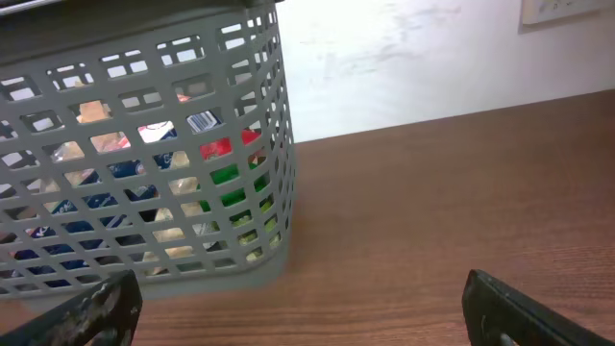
(1) the depth at the spot at pixel (512,312)?
Solution: around 7.3 centimeters
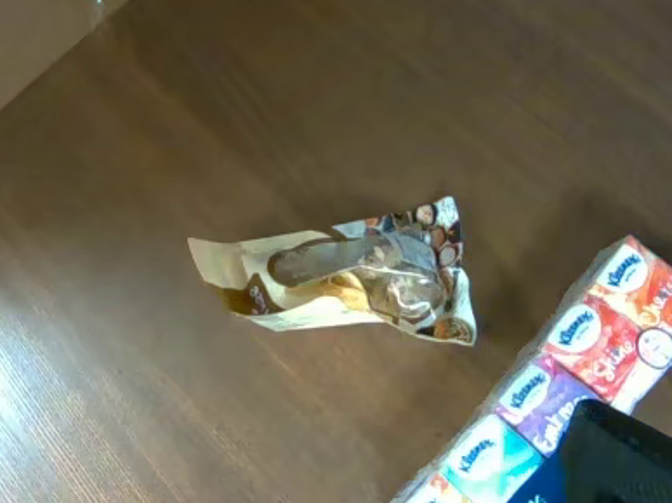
(2) the depth at the spot at pixel (49,172)?
Solution: around 49.2 centimeters
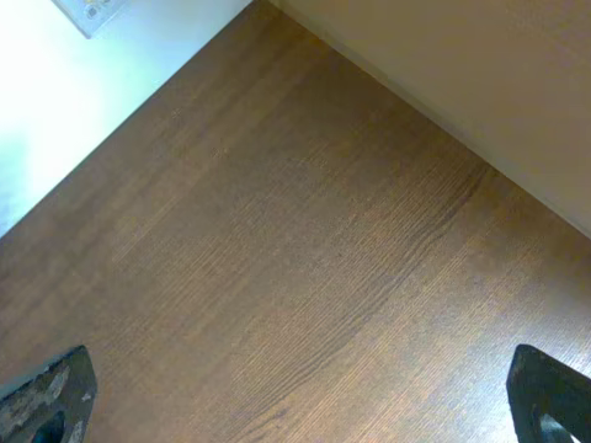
(3) the depth at the spot at pixel (532,159)?
Solution: around 41.8 centimeters
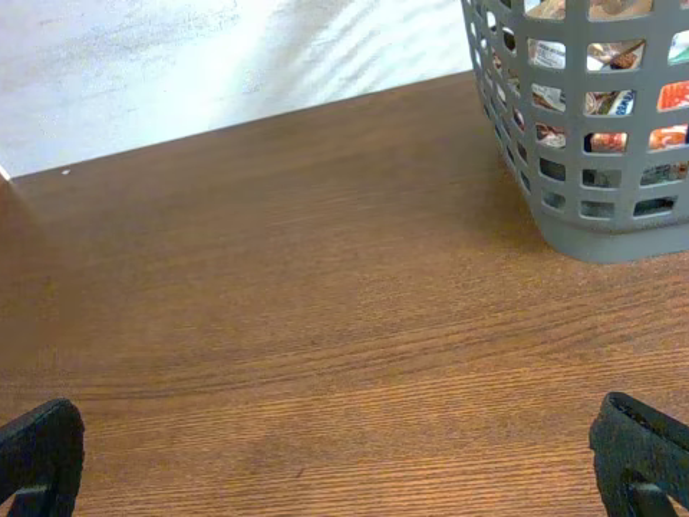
(4) the depth at the spot at pixel (617,329)?
Solution: around 25.8 centimeters
